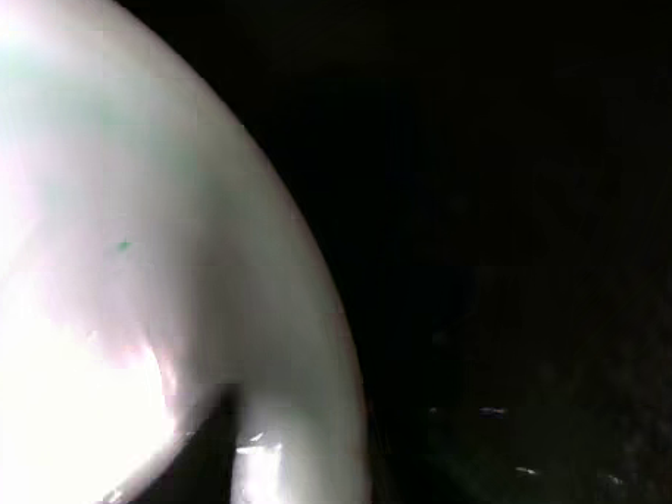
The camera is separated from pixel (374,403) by 10 cm.
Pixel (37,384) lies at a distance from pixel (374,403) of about 9 cm.
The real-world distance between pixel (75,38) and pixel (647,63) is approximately 11 cm.
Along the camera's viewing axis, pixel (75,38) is 9 cm out.
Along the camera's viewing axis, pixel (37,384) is 11 cm out.
